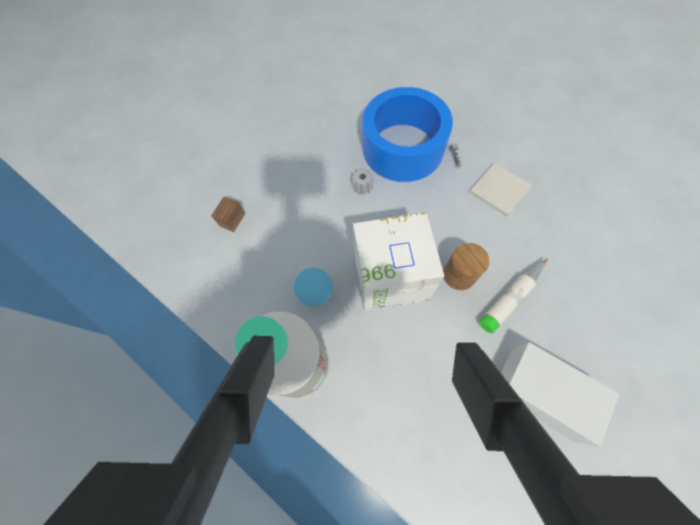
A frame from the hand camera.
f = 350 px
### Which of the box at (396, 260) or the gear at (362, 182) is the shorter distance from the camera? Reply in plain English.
Comparing the box at (396, 260) and the gear at (362, 182), the smaller distance from the camera belongs to the box.

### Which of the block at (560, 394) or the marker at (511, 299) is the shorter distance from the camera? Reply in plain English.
Comparing the block at (560, 394) and the marker at (511, 299), the smaller distance from the camera belongs to the block.

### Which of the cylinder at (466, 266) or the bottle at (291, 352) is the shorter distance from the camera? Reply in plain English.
Comparing the cylinder at (466, 266) and the bottle at (291, 352), the smaller distance from the camera belongs to the bottle.

